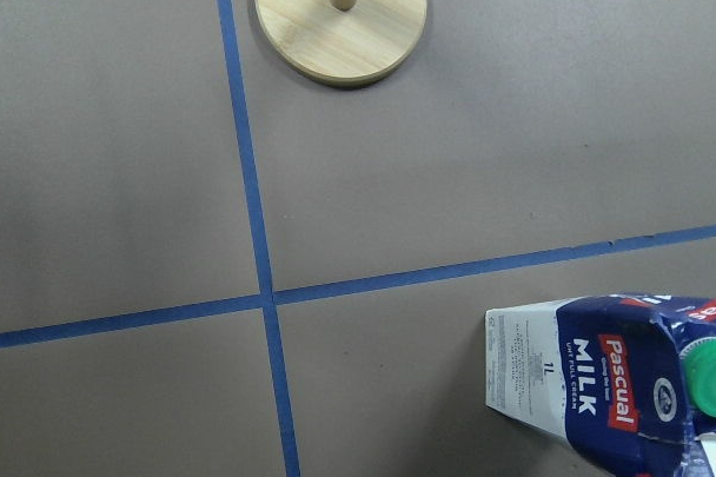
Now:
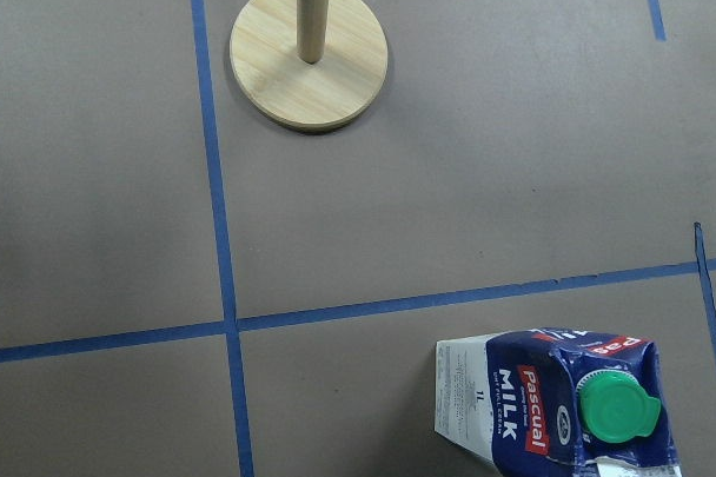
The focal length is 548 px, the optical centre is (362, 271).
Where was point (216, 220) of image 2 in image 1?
[246, 186]
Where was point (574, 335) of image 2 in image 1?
[657, 299]
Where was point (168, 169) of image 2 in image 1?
[193, 131]
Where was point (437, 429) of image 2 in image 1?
[489, 403]
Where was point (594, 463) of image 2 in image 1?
[698, 440]
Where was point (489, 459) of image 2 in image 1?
[560, 436]
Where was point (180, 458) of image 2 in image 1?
[220, 440]
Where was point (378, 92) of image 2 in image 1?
[417, 41]
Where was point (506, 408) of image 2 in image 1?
[582, 380]
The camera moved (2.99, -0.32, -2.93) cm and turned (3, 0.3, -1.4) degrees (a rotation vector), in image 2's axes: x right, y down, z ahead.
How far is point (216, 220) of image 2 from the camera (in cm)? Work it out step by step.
Same point in image 1: (246, 186)
Lens distortion: small
Corrected for the turn = (246, 186) rotated by (-3, -0.3, 1.4) degrees = (246, 212)
Shift in x = 246 - 216 = 30 px
Pixels from centre = 246 - 362 = -116 px
Depth = (focal length * move right - pixels from centre * move ahead) / shift = (548 * 2.99 - (-116) * (-2.93)) / 30 = (1638.52 - 339.88) / 30 = 1298.64 / 30 = 43.3 cm
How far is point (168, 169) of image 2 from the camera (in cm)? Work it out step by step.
Same point in image 1: (193, 131)
Lens distortion: small
Corrected for the turn = (193, 131) rotated by (-3, -0.3, 1.4) degrees = (195, 157)
Shift in x = 195 - 168 = 27 px
Pixels from centre = 195 - 362 = -167 px
Depth = (focal length * move right - pixels from centre * move ahead) / shift = (548 * 2.99 - (-167) * (-2.93)) / 27 = (1638.52 - 489.31) / 27 = 1149.21 / 27 = 42.6 cm
